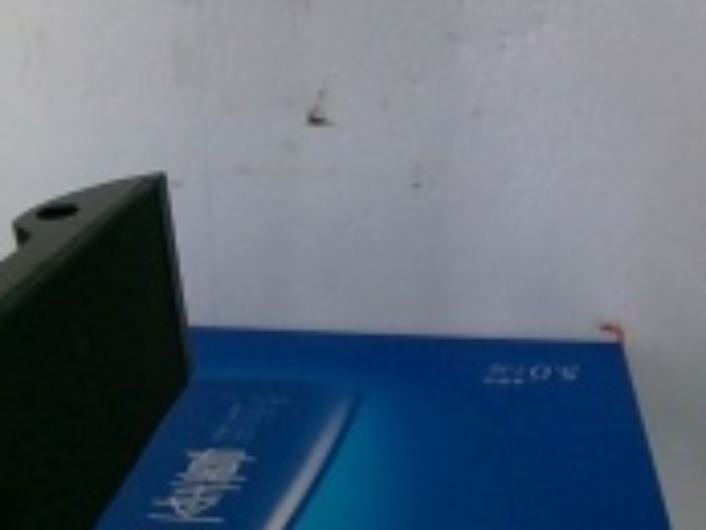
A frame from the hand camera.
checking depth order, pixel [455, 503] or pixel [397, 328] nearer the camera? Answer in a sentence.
It looks like pixel [455, 503] is nearer.

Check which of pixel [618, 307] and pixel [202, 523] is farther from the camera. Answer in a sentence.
I'd go with pixel [618, 307].

